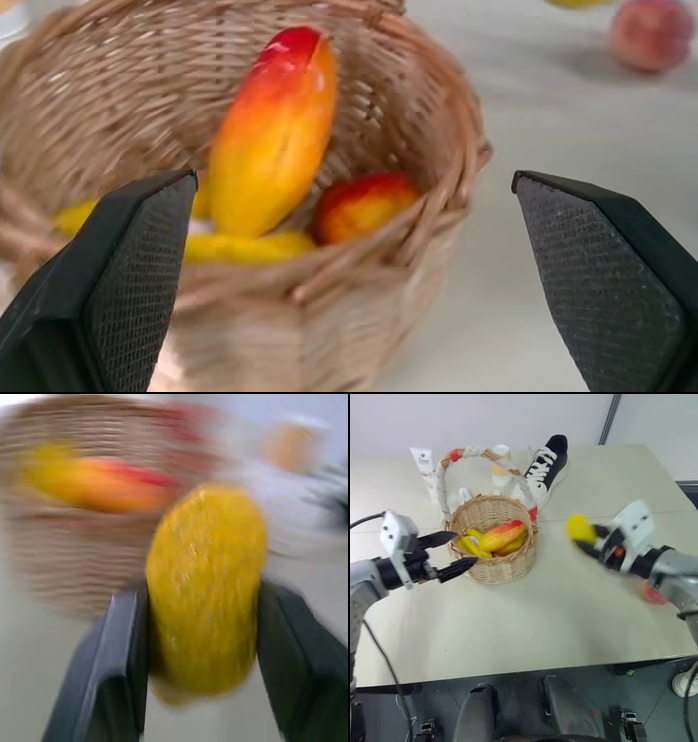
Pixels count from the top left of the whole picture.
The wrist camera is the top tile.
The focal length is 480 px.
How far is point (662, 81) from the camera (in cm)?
39.3
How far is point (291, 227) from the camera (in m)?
0.224
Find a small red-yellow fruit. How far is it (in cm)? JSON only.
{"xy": [365, 204], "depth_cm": 20.4}
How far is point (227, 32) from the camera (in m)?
0.271
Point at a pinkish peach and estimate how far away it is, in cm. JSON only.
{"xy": [649, 31], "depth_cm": 37.8}
